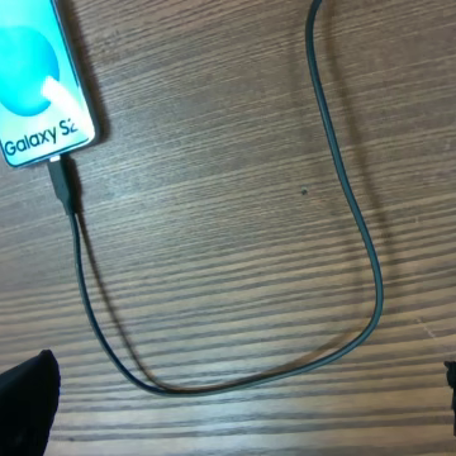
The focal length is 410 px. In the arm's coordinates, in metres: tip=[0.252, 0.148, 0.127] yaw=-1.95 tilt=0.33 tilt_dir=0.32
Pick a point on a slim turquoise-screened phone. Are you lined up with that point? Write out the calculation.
Slim turquoise-screened phone: pixel (14, 33)
Spot straight below the gripper: (312, 246)
Offset right in the image ≈ -0.176 m
Offset up in the image ≈ 0.119 m
Image right, in the arm's axes = (cos(yaw), sin(yaw)) = (cos(-1.95), sin(-1.95)) = (-0.370, -0.929)
Image up, in the arm's axes = (-sin(yaw), cos(yaw)) = (0.929, -0.370)
Move = offset right × image right + offset up × image up = -0.176 × (-0.370, -0.929) + 0.119 × (0.929, -0.370) = (0.176, 0.119) m
Target = tip + move = (0.252, 0.148) + (0.176, 0.119) = (0.428, 0.267) m
Distance to move = √(0.176² + 0.119²) = 0.212 m
Lined up (within 0.02 m)? 0.212 ≥ 0.02, so no
